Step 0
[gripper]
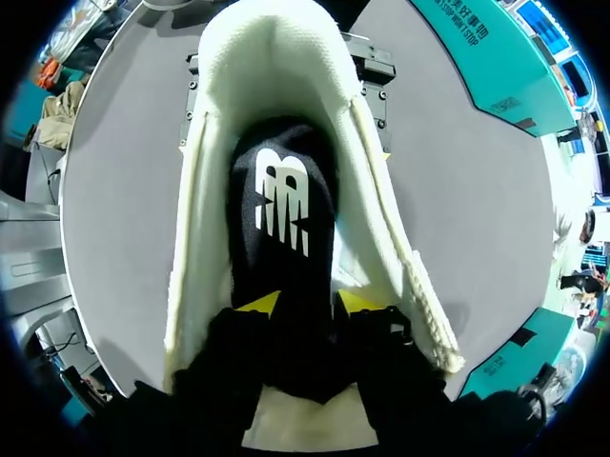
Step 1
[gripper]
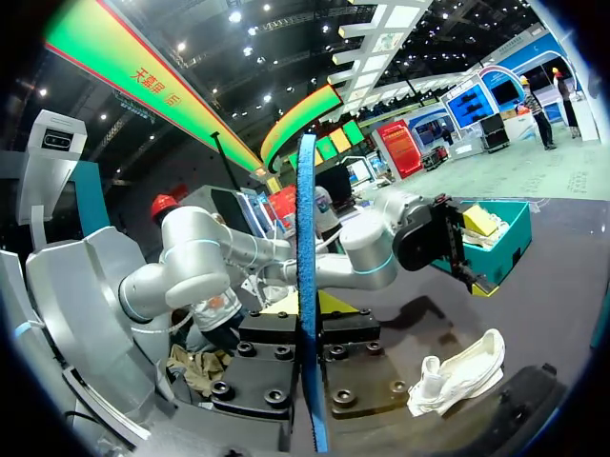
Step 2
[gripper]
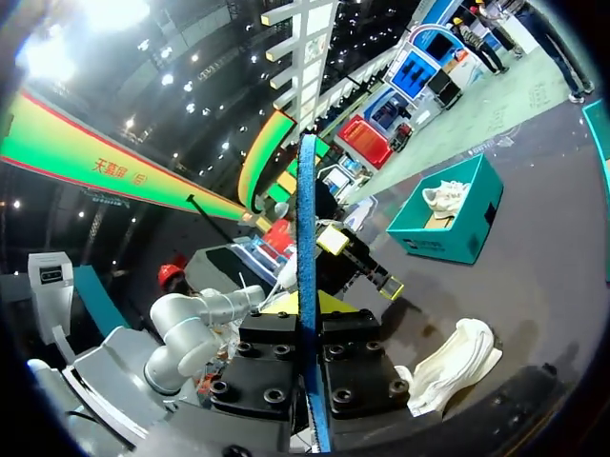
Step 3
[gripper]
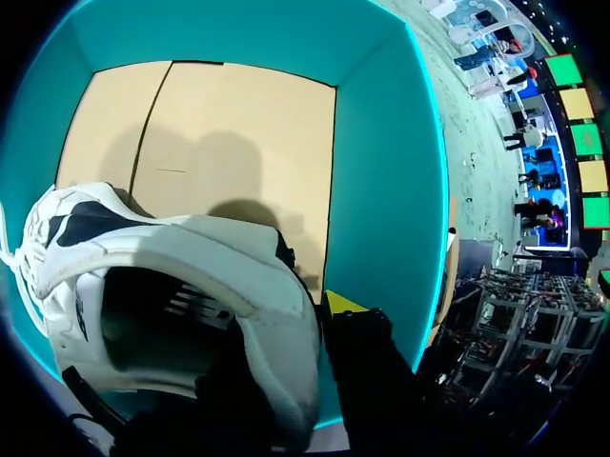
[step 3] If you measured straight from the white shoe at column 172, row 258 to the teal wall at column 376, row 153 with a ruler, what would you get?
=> 15.1 centimeters.
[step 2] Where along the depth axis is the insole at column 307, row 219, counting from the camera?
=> 9.1 centimeters.
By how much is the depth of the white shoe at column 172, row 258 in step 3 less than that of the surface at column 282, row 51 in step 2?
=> 462.3 centimeters.
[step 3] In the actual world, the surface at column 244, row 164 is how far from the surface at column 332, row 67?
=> 14.9 centimeters.
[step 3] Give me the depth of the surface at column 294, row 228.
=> 20.0 centimeters.
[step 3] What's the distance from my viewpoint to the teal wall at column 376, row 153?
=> 14.8 centimeters.
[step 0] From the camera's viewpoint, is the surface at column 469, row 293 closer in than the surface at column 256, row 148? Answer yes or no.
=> No.
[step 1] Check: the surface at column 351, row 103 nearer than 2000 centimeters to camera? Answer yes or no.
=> Yes.
